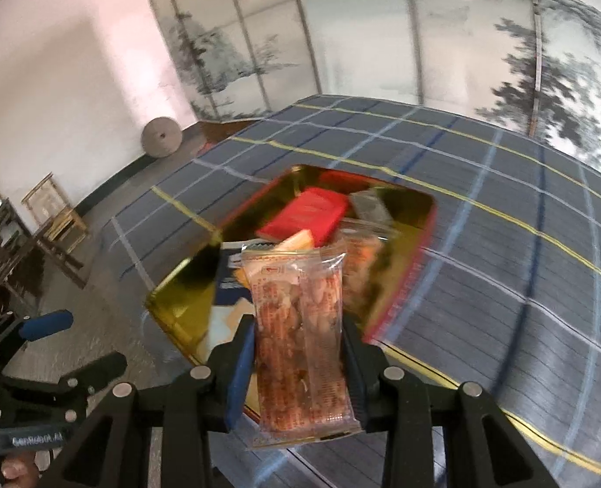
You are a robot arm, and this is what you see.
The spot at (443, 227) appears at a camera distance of 0.265 m.
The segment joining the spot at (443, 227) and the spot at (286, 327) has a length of 0.234 m.
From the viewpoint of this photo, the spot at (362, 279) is 0.190 m away.
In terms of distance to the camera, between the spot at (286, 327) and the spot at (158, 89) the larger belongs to the spot at (158, 89).
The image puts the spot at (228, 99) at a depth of 1.669 m.
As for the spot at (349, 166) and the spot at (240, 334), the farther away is the spot at (349, 166).
